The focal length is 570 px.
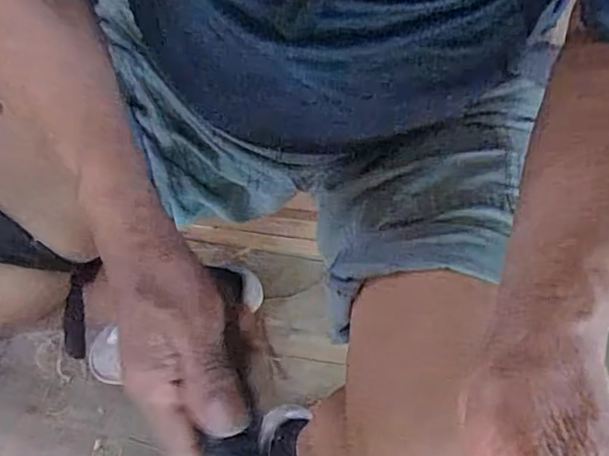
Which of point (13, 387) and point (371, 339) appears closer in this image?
point (371, 339)

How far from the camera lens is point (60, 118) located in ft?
0.97

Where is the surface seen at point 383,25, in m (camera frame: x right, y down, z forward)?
(0.040, -0.105, 0.329)

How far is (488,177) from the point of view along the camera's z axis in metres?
0.38

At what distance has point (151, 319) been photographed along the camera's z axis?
251mm

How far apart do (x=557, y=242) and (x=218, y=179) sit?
31.2cm

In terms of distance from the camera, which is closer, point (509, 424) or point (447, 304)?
point (509, 424)

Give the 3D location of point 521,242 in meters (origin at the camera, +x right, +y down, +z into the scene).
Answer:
(0.097, 0.009, 0.273)

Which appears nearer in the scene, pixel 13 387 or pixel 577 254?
pixel 577 254

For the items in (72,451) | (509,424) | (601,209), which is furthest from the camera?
(72,451)

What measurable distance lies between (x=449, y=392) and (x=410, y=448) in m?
0.04

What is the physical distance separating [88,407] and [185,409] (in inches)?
22.94

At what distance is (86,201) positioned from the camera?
0.939ft

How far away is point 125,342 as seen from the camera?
0.26 metres

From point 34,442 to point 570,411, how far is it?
2.453ft

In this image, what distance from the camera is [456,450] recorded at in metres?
0.29

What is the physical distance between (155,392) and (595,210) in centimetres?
20.8

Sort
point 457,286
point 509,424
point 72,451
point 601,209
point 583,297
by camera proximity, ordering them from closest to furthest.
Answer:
point 509,424 < point 583,297 < point 601,209 < point 457,286 < point 72,451

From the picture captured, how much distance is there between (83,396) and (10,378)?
0.11 metres

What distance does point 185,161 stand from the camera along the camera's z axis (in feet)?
1.58

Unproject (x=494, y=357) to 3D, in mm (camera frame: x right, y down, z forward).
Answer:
(68, 49, 210)

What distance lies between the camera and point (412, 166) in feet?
1.30

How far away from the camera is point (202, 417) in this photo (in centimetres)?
23.8
